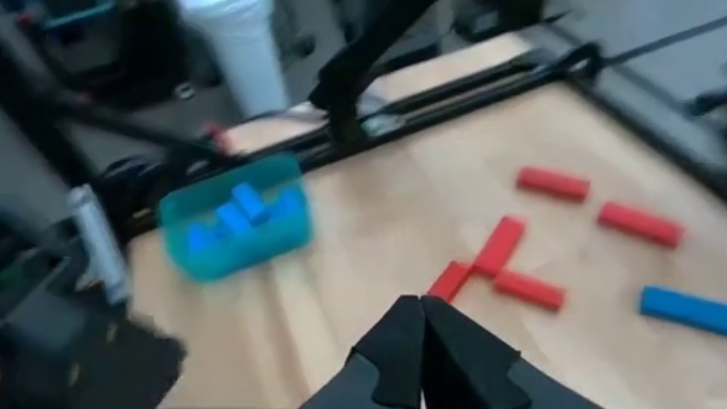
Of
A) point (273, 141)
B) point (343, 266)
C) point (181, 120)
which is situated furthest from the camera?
point (181, 120)

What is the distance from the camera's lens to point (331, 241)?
625 mm

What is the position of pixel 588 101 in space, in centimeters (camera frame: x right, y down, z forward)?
(35.4, -16.1, 73.7)

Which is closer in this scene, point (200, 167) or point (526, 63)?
point (200, 167)

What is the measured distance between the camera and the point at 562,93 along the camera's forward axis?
765 mm

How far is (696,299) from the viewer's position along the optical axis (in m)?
0.460

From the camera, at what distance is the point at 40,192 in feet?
7.523

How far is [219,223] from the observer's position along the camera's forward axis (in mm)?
631

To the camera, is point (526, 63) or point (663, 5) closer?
point (526, 63)

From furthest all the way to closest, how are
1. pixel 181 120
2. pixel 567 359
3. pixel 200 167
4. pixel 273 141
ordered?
pixel 181 120, pixel 273 141, pixel 200 167, pixel 567 359

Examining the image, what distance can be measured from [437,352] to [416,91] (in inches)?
30.02

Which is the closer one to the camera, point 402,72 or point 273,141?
point 273,141

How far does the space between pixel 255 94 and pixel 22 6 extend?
43.13 inches

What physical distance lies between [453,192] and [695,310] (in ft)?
1.014

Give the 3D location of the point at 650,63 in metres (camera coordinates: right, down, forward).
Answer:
(1.355, -0.664, 2.209)

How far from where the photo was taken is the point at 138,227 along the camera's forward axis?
0.693 meters

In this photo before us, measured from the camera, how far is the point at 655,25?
2431mm

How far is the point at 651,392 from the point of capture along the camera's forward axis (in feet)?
1.377

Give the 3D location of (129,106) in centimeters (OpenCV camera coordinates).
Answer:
(-127.8, -53.4, 265.1)

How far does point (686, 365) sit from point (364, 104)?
0.576 metres

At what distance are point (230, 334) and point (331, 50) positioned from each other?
2426mm

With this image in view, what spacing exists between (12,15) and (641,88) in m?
2.863

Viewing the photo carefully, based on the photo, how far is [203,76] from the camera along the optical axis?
2.750 m
